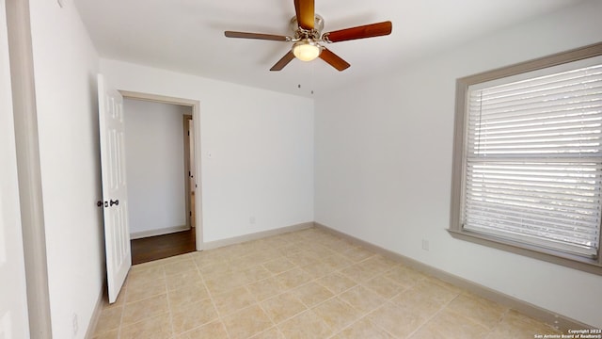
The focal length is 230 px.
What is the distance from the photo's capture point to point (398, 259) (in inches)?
113

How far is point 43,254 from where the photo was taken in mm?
1050

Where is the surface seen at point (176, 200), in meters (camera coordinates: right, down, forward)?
(-2.22, 0.55, 4.07)

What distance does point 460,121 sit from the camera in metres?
2.26

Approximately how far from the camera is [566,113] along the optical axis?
171cm

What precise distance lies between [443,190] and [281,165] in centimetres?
238

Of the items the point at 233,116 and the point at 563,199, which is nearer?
the point at 563,199

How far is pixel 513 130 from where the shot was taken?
1.97m

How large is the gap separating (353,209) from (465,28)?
96.7 inches

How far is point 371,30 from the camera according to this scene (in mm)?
1509

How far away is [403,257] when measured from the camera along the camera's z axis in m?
2.82

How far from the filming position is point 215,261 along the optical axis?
2.88m

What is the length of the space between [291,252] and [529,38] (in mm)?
3234

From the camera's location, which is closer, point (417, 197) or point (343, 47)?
point (343, 47)

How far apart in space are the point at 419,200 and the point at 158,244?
3.70 meters

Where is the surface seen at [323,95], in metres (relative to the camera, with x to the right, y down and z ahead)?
(0.38, -1.28, 3.96)

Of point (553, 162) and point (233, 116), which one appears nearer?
point (553, 162)

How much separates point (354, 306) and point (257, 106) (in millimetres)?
2938

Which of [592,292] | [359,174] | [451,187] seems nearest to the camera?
[592,292]

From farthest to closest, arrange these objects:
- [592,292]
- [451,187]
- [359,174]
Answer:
[359,174] > [451,187] > [592,292]

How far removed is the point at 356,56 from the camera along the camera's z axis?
243 cm

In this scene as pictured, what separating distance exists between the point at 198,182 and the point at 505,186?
345cm

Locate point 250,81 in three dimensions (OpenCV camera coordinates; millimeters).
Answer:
(-719, -1256, 3254)
